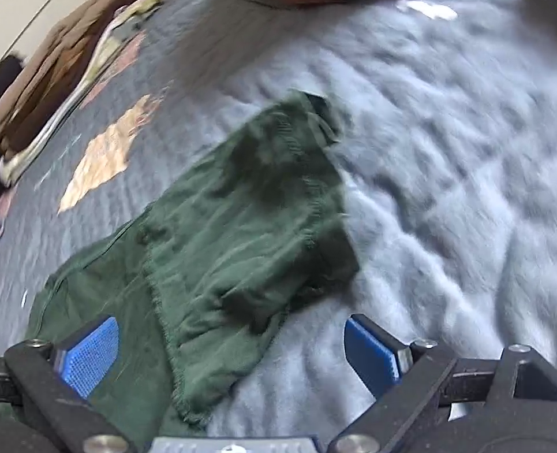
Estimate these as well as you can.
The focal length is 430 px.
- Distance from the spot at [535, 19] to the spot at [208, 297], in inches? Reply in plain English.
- Measured in 3D, the distance from the spot at [208, 297] to the spot at [535, 19] is 9.7 inches.
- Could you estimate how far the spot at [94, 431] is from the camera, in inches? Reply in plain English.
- In camera coordinates, the spot at [94, 431] has a depth of 2.4 inches.
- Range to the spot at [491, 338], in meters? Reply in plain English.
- The distance from the camera to the spot at [491, 338] is 0.141 meters.
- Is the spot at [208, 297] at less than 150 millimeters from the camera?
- No
